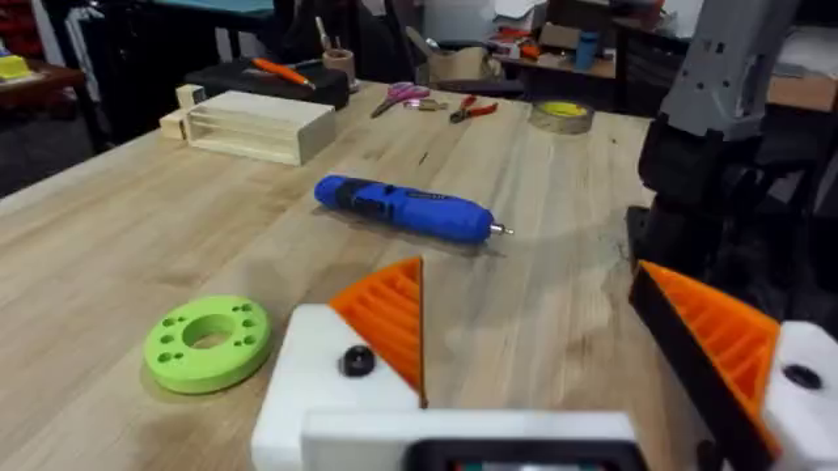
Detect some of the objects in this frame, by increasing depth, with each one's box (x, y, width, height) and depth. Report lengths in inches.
1. lime green ring: [144, 296, 127, 98]; 13.4 in
2. blue electric screwdriver: [314, 175, 199, 68]; 19.0 in
3. white wooden box: [185, 92, 152, 73]; 25.7 in
4. black case: [186, 59, 164, 50]; 31.0 in
5. tape roll: [529, 101, 65, 34]; 31.3 in
6. orange marker: [253, 58, 64, 32]; 32.2 in
7. red pliers: [449, 96, 50, 27]; 33.7 in
8. pink scissors: [371, 82, 60, 36]; 36.0 in
9. blue cup: [575, 31, 25, 40]; 69.7 in

